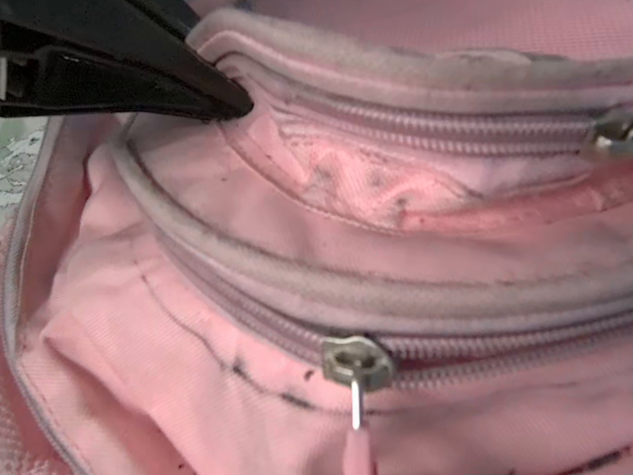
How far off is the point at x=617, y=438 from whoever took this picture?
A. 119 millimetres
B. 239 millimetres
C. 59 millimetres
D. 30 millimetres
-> A.
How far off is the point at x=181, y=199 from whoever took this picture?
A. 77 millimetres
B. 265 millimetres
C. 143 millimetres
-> C.
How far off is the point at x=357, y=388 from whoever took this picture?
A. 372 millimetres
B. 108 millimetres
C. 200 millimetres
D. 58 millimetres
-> B.
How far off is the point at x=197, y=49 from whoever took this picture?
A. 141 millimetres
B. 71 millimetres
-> A.
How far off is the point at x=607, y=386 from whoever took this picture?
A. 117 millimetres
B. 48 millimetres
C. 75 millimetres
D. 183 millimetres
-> A.
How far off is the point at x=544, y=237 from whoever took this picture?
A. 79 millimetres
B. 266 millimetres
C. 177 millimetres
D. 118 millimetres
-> D.
